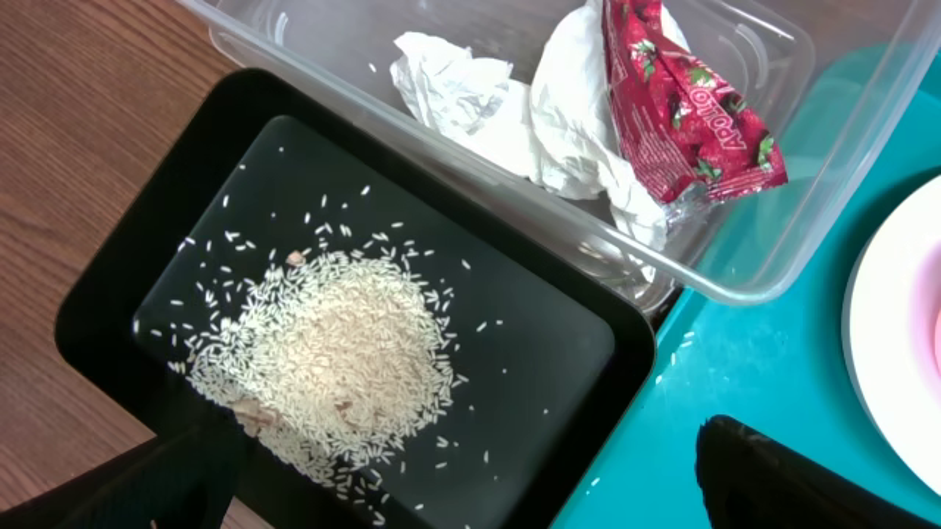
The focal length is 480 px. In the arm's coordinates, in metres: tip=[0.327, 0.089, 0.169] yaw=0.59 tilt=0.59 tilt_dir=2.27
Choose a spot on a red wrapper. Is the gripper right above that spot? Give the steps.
Red wrapper: at (694, 138)
Where the gripper would land: (492, 364)
Gap right in the image: about 0.090 m
Gap up in the image: about 0.104 m
Image right, in the arm's axes = (cos(yaw), sin(yaw)) = (cos(0.59), sin(0.59)) = (0.831, 0.556)
Image up, in the arm's axes = (-sin(yaw), cos(yaw)) = (-0.556, 0.831)
Move = gap right * image right + gap up * image up = 0.090 * (0.831, 0.556) + 0.104 * (-0.556, 0.831) = (0.017, 0.136) m
Target = tip + move = (0.327, 0.089) + (0.017, 0.136) = (0.344, 0.225) m
Distance to move = sqrt(0.017^2 + 0.136^2) = 0.137 m
Lined up (within 0.02 m)? 0.137 >= 0.02, so no
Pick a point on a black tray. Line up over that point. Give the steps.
Black tray: at (253, 105)
Where the gripper would land: (492, 364)
Gap right in the image: about -0.139 m
Gap up in the image: about 0.148 m
Image right, in the arm's axes = (cos(yaw), sin(yaw)) = (cos(0.59), sin(0.59)) = (0.831, 0.556)
Image up, in the arm's axes = (-sin(yaw), cos(yaw)) = (-0.556, 0.831)
Move = gap right * image right + gap up * image up = -0.139 * (0.831, 0.556) + 0.148 * (-0.556, 0.831) = (-0.198, 0.046) m
Target = tip + move = (0.327, 0.089) + (-0.198, 0.046) = (0.129, 0.135) m
Distance to move = sqrt((-0.198)^2 + 0.046^2) = 0.203 m
Lined up to begin with (within 0.02 m)? 0.203 >= 0.02, so no
